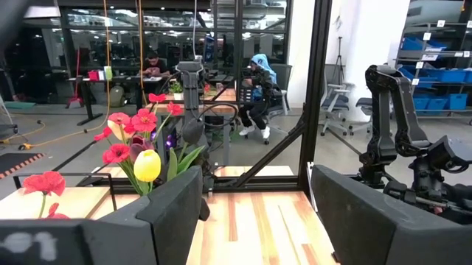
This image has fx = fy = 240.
From the hand's current position, the green stem at <186, 143> is to the left.
The along-axis distance from the fingertips to the green stem at <186, 143> works out to 40.5 cm.
